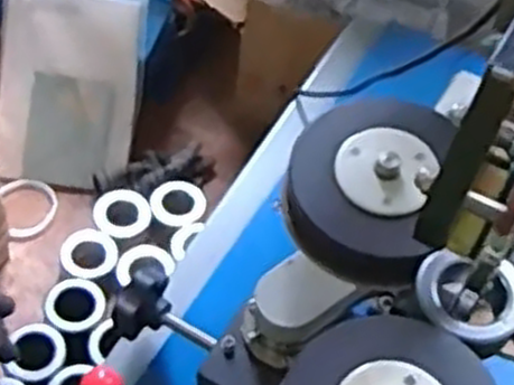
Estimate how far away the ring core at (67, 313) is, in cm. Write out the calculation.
Endpoints: (43, 305), (106, 305)
Real size ≈ 7.0 cm
Size in the image = 106 - 43 = 63 px
Focal length ≈ 890 px
Distance = focal length * real size / size in the image = 890 * 7.0 / 63 = 98.9 cm
